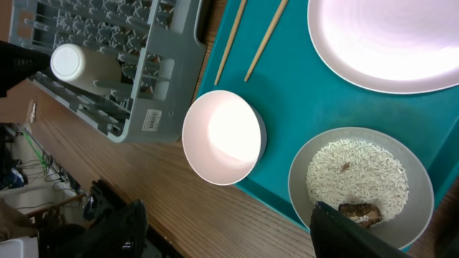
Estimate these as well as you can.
compared to the teal tray @ (308, 103), the white plate @ (386, 40) is more to the right in this shot.
Toward the brown food scrap @ (353, 211), the white plate @ (386, 40) must move in the image in this vertical direction: down.
To avoid the brown food scrap @ (353, 211), the gripper should sidestep left.
Vertical direction in the photo, the teal tray @ (308, 103) to the brown food scrap @ (353, 211): down.
